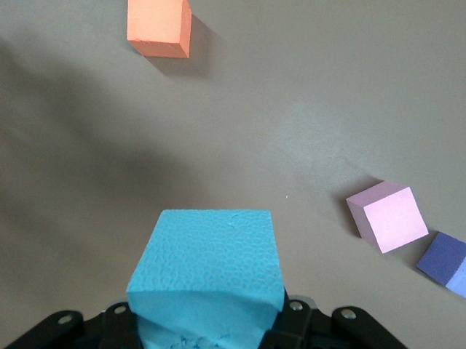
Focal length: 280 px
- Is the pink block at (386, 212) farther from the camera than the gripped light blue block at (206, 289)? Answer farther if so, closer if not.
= farther
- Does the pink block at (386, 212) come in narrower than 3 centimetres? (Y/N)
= N
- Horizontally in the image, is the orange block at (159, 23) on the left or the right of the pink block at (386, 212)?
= left
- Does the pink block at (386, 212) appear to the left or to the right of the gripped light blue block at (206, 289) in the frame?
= right
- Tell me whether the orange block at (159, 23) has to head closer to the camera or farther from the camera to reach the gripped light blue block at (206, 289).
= closer
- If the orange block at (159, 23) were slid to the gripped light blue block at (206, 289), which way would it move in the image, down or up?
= down
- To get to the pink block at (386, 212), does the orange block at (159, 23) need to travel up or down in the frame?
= down
